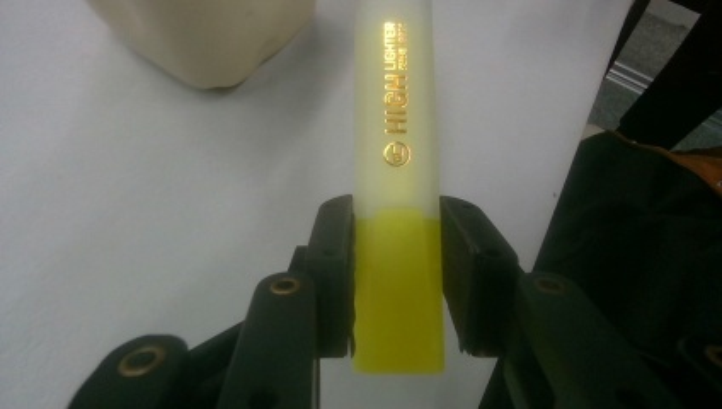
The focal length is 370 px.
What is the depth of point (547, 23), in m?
0.219
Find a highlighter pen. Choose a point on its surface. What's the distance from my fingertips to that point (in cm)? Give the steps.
Where the fingertips would meet: pixel (392, 229), depth: about 11.4 cm
Highlighter pen: pixel (399, 319), depth: about 8.1 cm
Forward = object depth - fingertip depth = 8.1 - 11.4 = -3.3 cm
Right of the fingertips: about -0.1 cm
Down from the fingertips: about 1.8 cm
Distance = sqrt(forward^2 + right^2 + down^2) = sqrt((-3.3)^2 + (-0.1)^2 + 1.8^2) = 3.8 cm
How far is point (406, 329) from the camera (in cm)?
8.1
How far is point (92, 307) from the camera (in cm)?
13.2
